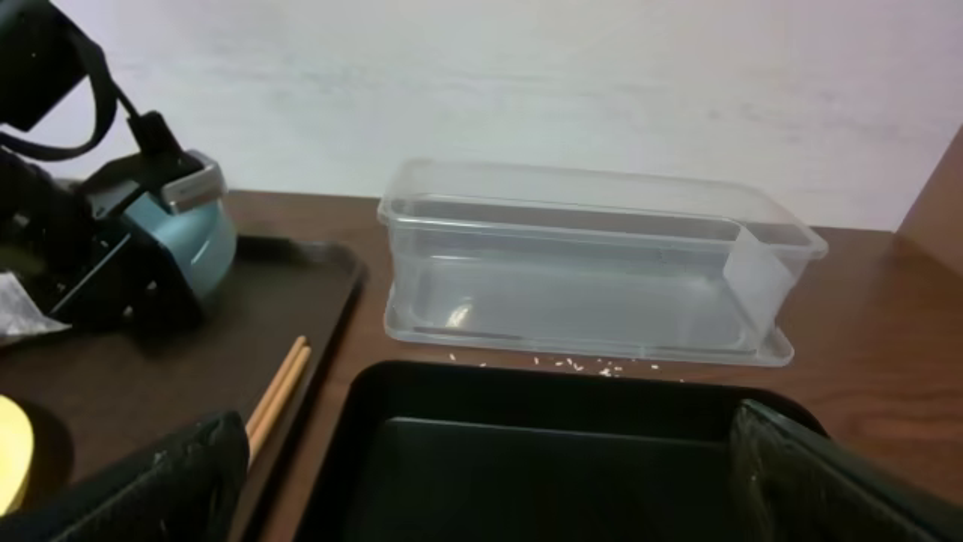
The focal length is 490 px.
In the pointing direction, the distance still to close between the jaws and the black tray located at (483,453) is 6 in.
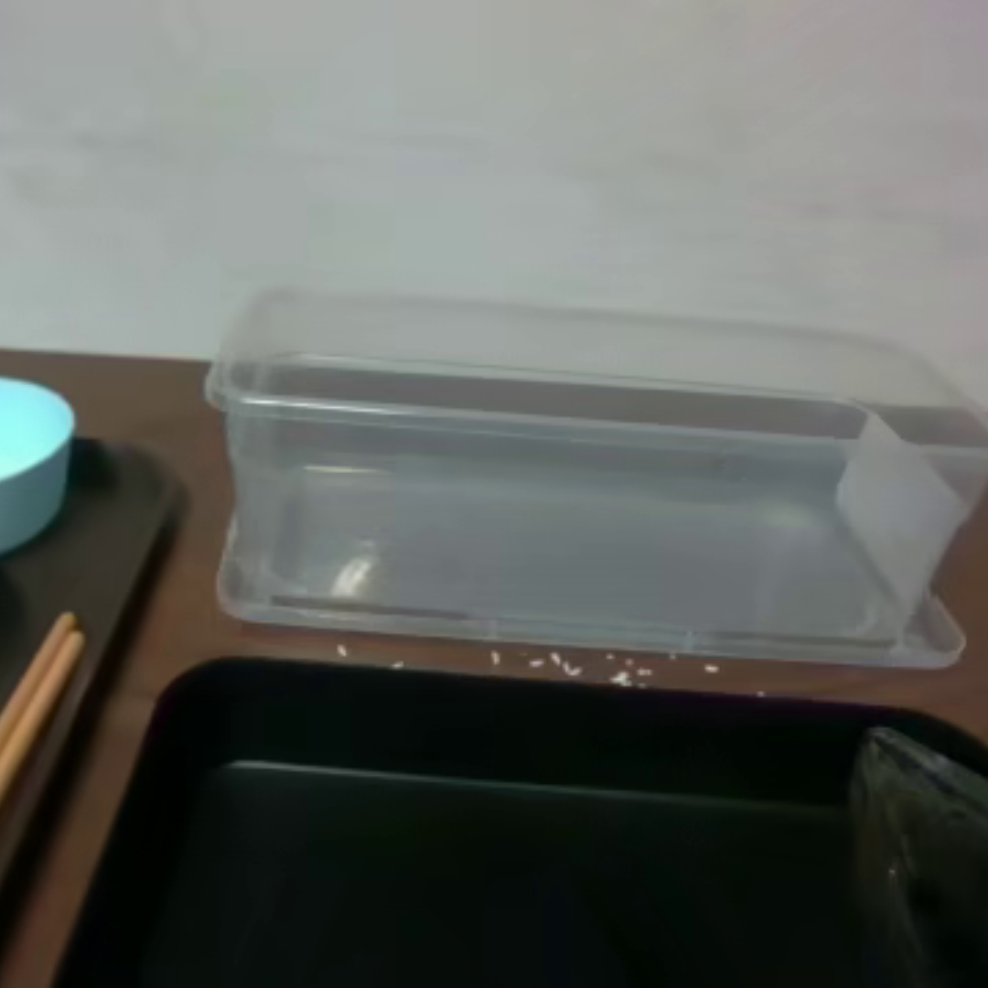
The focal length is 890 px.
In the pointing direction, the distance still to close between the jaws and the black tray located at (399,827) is 6 in.
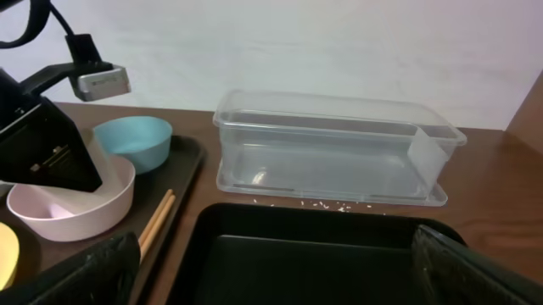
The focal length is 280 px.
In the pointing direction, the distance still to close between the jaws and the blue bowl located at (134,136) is 14 in.
